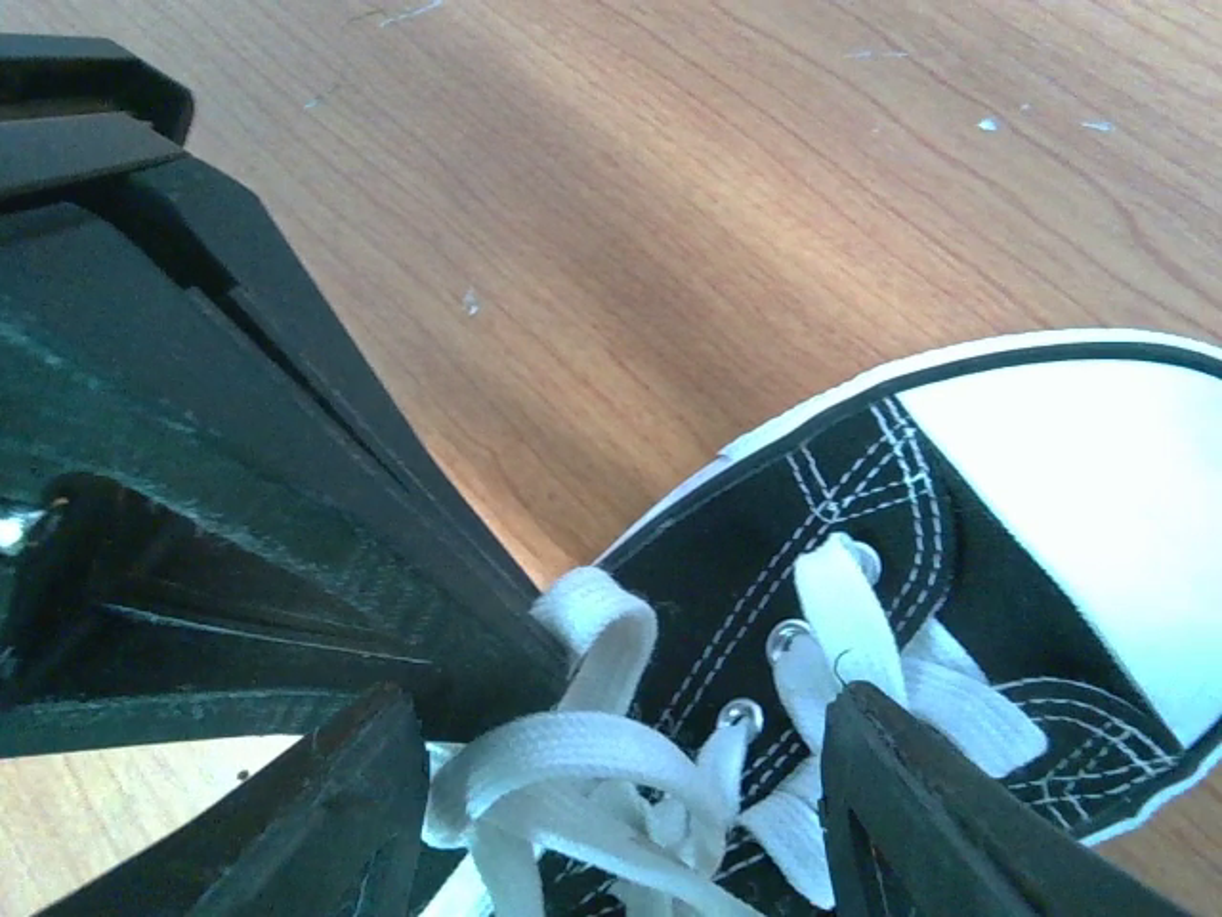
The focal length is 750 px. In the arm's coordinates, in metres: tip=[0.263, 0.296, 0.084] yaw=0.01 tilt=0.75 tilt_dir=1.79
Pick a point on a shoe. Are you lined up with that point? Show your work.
Shoe: at (978, 530)
Where the gripper would land if it went straight down: (619, 722)
Error right in the image ≈ 0.054 m
Error up in the image ≈ 0.029 m
Image right, in the arm's axes = (cos(yaw), sin(yaw)) = (cos(0.01), sin(0.01)) = (1.000, 0.010)
Image up, in the arm's axes = (-sin(yaw), cos(yaw)) = (-0.010, 1.000)
Move = error right · image right + error up · image up = 0.054 · (1.000, 0.010) + 0.029 · (-0.010, 1.000) = (0.054, 0.030) m
New position = tip + move = (0.263, 0.296) + (0.054, 0.030) = (0.317, 0.326) m
Length of the move = √(0.054² + 0.030²) = 0.062 m
Lined up (within 0.02 m)? 0.062 ≥ 0.02, so no
